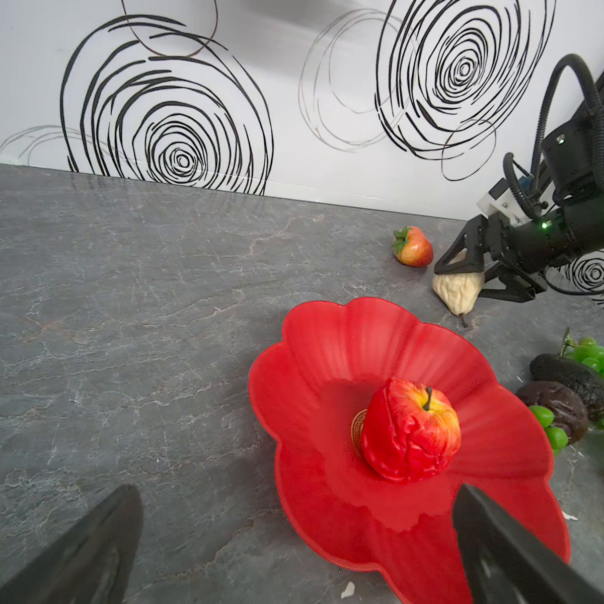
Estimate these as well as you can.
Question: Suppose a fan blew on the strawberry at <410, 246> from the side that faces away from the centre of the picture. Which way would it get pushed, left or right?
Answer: Left

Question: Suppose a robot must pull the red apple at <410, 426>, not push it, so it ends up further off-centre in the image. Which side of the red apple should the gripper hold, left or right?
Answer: Right

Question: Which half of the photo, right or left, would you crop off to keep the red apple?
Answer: Left

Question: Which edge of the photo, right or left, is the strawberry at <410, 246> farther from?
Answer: Left

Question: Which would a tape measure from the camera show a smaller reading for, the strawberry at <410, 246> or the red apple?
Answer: The red apple

